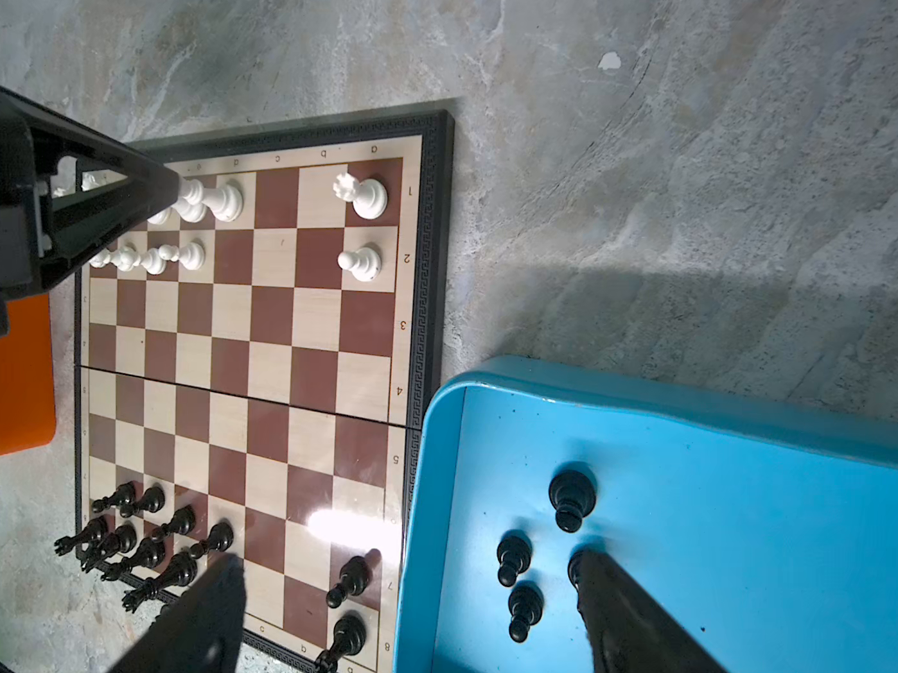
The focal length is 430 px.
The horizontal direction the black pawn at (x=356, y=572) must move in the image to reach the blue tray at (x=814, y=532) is right.
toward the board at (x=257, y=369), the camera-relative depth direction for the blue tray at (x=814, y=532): farther
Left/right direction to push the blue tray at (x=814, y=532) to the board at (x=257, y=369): left.
